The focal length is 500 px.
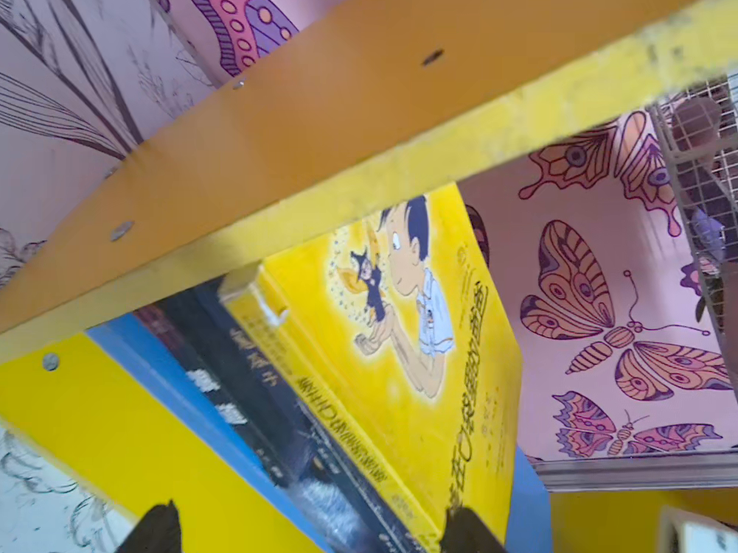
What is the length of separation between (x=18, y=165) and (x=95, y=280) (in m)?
0.191

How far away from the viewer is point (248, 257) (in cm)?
12.7

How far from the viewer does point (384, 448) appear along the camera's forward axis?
19.1cm

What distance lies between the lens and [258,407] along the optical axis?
19.3 centimetres

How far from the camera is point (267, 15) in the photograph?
453 mm

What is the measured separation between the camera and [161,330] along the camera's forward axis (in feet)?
0.557

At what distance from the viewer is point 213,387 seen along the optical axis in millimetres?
182

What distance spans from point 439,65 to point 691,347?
70.1 cm

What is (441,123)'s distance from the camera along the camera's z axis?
0.313 feet

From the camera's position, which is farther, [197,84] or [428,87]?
[197,84]

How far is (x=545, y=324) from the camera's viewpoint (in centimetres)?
69.6

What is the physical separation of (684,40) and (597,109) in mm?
14

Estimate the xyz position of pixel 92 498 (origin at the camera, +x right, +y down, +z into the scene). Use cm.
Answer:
(-16.5, 12.2, 28.2)

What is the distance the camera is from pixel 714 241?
378 mm

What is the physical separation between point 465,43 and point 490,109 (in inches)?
1.40

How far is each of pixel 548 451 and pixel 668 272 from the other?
42.1 centimetres

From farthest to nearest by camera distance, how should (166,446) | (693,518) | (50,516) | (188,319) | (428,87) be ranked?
(166,446) → (50,516) → (693,518) → (188,319) → (428,87)

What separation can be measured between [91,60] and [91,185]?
0.322ft

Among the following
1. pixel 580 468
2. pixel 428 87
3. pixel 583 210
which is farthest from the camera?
pixel 580 468

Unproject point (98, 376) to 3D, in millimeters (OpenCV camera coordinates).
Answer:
(-166, 57, 289)

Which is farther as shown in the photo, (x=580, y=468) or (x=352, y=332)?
(x=580, y=468)

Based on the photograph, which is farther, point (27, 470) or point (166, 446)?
point (166, 446)

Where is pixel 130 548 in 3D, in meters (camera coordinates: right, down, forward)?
(-0.039, 0.041, 0.078)
